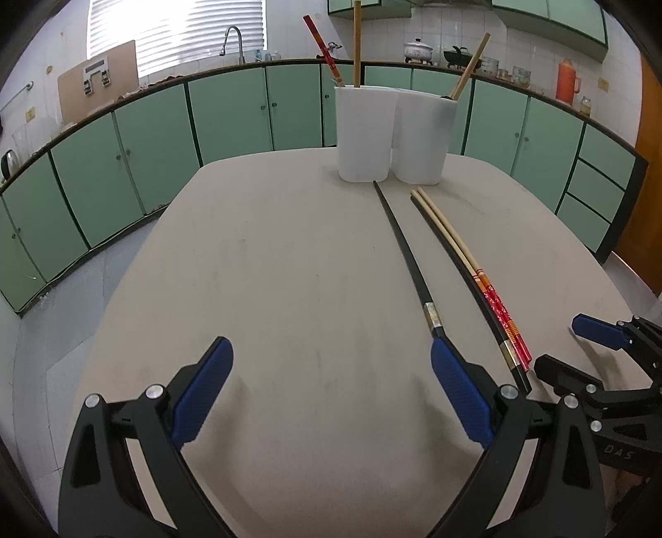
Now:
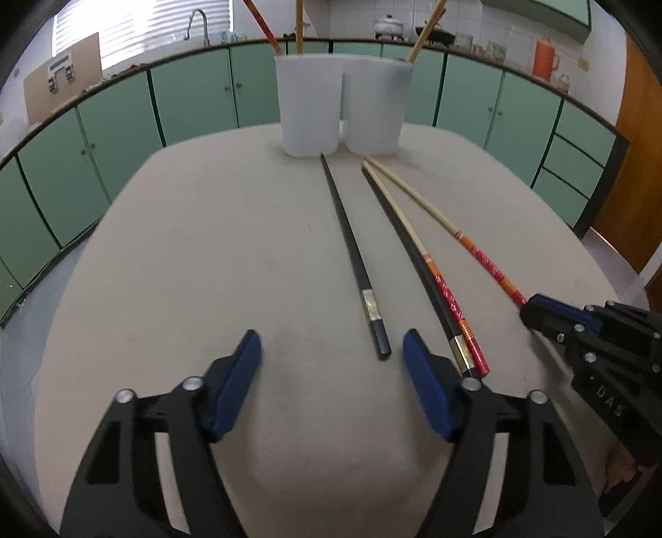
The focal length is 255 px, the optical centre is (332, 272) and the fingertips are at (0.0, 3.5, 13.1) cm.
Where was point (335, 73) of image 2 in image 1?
[389, 107]
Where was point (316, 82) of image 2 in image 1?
[372, 114]
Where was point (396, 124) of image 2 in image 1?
[442, 156]
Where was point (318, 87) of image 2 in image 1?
[374, 119]
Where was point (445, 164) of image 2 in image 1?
[483, 195]
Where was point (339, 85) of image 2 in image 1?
[392, 118]
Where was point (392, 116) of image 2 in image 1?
[438, 148]
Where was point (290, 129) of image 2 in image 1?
[346, 156]
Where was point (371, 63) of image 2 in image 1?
[422, 98]
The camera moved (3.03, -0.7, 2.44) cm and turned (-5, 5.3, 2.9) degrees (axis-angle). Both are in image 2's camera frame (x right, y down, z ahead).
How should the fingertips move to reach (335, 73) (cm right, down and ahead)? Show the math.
In image 1: (389, 107)
Lens distortion: too large to triangulate
Depth ≈ 20.0 cm
Right of the camera ≈ 0.3 cm
Down from the camera ≈ -20.0 cm
From the fingertips = (right, down, depth) - fingertips = (0.3, -20.0, 20.0) - (0.0, 3.5, 13.1) = (0.3, -23.5, 6.9) cm
Between the fingers? no
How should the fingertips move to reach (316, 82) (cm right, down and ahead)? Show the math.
In image 1: (372, 114)
Lens distortion: too large to triangulate
Depth ≈ 20.3 cm
Right of the camera ≈ -1.7 cm
Down from the camera ≈ -18.9 cm
From the fingertips = (right, down, depth) - fingertips = (-1.7, -18.9, 20.3) - (0.0, 3.5, 13.1) = (-1.7, -22.4, 7.2) cm
Between the fingers? no
